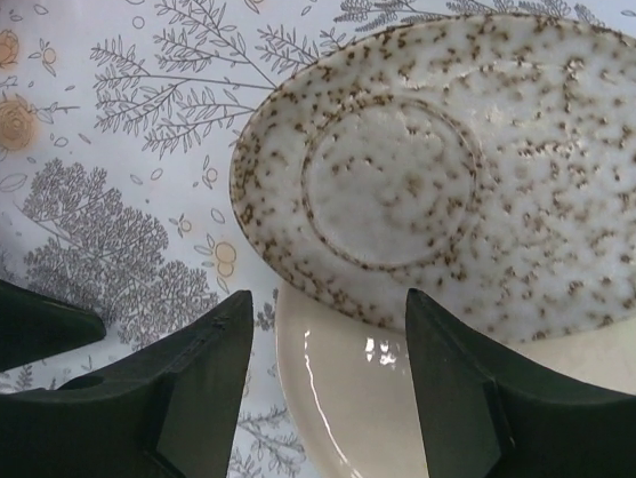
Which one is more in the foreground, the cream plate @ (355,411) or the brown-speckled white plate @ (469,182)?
brown-speckled white plate
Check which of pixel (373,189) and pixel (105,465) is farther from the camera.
pixel (373,189)
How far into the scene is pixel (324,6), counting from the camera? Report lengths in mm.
192
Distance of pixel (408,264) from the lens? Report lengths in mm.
177
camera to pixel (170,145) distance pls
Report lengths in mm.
219
